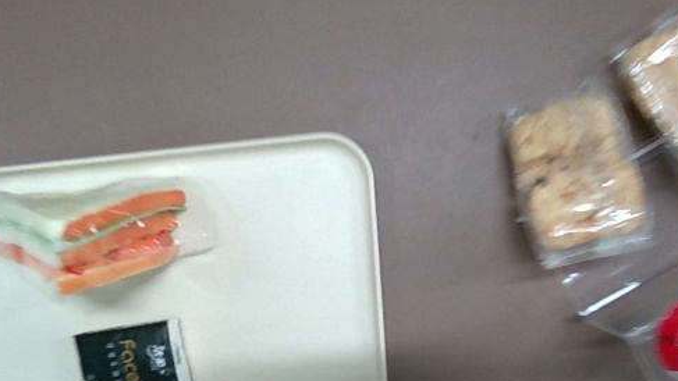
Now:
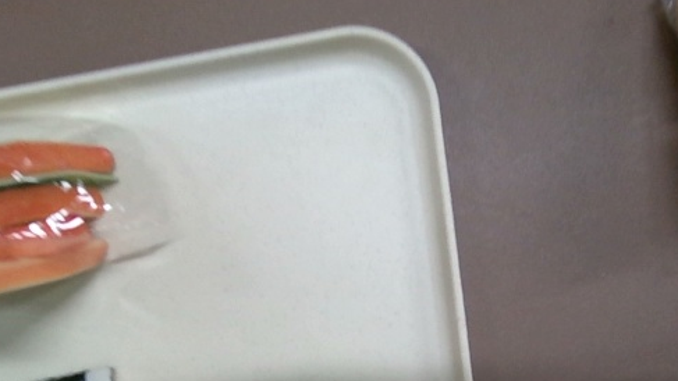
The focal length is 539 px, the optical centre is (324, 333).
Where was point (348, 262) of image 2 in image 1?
[319, 265]
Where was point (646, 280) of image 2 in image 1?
[489, 285]
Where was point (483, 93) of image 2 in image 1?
[402, 172]
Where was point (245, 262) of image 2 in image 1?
[260, 261]
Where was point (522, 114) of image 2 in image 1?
[424, 186]
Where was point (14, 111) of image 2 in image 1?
[128, 165]
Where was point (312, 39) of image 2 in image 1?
[304, 137]
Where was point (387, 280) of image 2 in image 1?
[341, 277]
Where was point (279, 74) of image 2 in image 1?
[284, 153]
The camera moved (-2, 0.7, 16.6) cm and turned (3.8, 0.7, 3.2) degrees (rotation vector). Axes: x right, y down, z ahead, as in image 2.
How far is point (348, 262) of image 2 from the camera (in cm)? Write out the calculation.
Match in image 1: (319, 265)
Lens distortion: small
With the camera's turn undone = (319, 265) rotated by (-3.8, -0.7, -3.2) degrees = (310, 302)
Disparity in y = 302 - 262 = 40 px
Pixels from centre = 302 - 333 = -31 px
Depth = (focal length × move down - pixels from centre × move ahead) / disparity = (539 × 0.7 - (-31) × 16.6) / 40 = (377.3 - (-514.6)) / 40 = 891.9 / 40 = 22.3 cm
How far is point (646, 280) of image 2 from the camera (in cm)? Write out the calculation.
Match in image 1: (489, 285)
Lens distortion: small
With the camera's turn undone = (489, 285) rotated by (-3.8, -0.7, -3.2) degrees = (479, 312)
Disparity in x = 479 - 646 = -167 px
Pixels from centre = 479 - 324 = 155 px
Depth = (focal length × move right - pixels from centre × move ahead) / disparity = (539 × (-2) - 155 × 16.6) / (-167) = (-1078 - 2573) / (-167) = -3651 / (-167) = 21.9 cm
